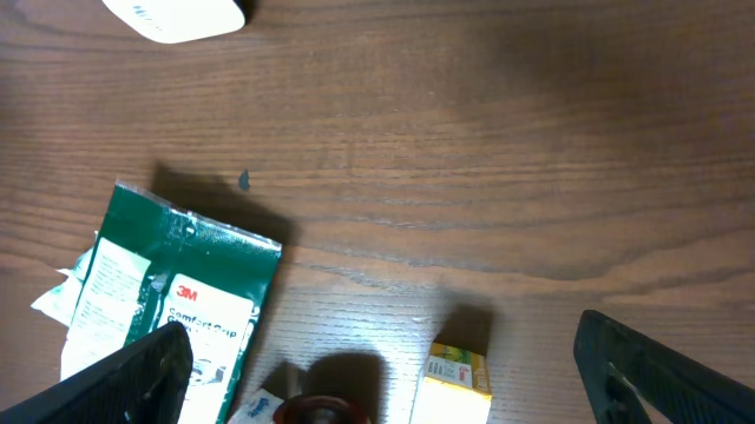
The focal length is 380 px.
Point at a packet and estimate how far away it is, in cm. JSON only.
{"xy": [182, 270], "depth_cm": 26.6}
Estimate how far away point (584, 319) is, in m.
0.09
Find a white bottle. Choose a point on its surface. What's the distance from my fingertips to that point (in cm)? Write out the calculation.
Where the fingertips would meet: at (373, 350), depth ≈ 9.5 cm
White bottle: at (171, 21), depth ≈ 28.1 cm
Ahead = object depth − fingertip depth = 28.1 − 9.5 = 18.6 cm
Right of the fingertips ≈ -15.0 cm
Down from the fingertips ≈ -17.5 cm
Distance = √(ahead² + right² + down²) = √(18.6² + (-15.0)² + (-17.5)²) = 29.6 cm
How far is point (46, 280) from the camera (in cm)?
34.2
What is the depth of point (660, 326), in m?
0.23
